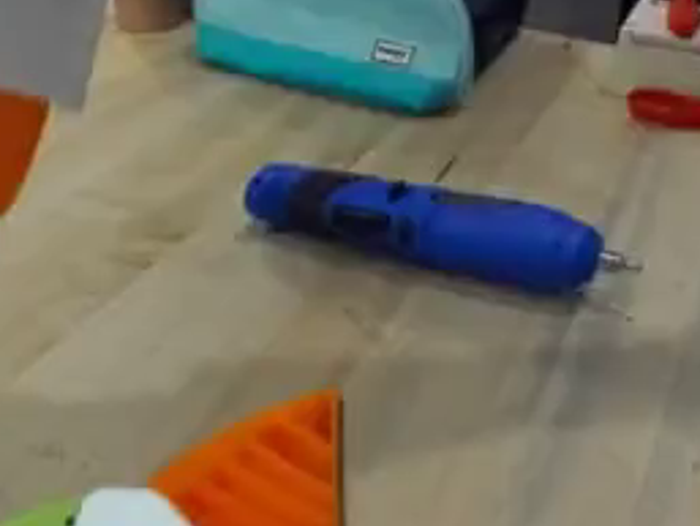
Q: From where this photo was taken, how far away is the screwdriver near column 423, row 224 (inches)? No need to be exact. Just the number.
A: 22
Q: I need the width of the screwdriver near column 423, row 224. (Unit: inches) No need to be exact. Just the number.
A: 2
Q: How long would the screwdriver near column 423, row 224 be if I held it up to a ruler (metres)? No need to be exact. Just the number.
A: 0.23
